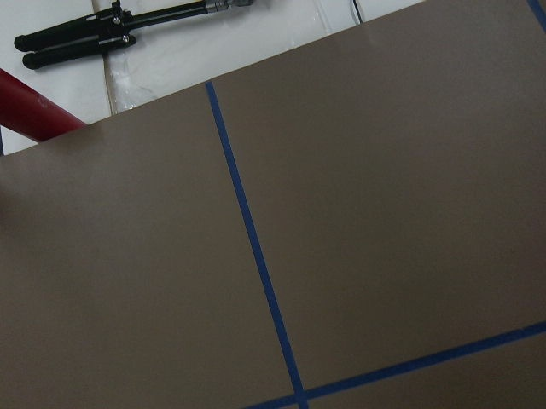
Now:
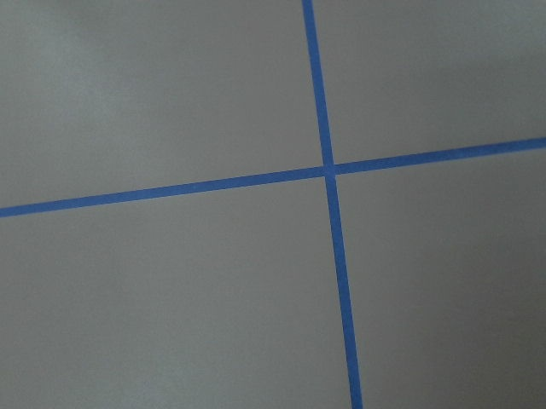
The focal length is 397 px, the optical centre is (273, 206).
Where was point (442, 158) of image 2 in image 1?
[397, 371]
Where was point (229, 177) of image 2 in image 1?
out of view
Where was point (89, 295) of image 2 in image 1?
out of view
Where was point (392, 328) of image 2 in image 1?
out of view
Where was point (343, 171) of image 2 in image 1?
[313, 396]
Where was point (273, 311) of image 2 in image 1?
out of view
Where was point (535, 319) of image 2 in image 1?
out of view
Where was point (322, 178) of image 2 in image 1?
[296, 405]
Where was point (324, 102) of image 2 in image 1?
[285, 333]
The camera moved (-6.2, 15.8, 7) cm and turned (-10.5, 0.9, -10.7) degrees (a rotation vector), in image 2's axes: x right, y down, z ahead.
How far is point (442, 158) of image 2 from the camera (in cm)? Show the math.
Match in image 1: (397, 371)
Lens distortion: small
Corrected for the turn = (397, 371) rotated by (10.5, -0.9, 10.7) degrees = (359, 309)
Parallax in y = 309 - 158 = 151 px
Pixels from centre = 309 - 206 = 103 px
Depth = (focal length · move down - pixels from centre · move ahead) / parallax = (397 · 15.8 - 103 · 7) / 151 = (6272.6 - 721) / 151 = 5551.6 / 151 = 36.8 cm
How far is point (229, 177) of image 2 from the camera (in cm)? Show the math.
Match in image 1: out of view, so can't triangulate
Estimated depth ≈ 39.1 cm
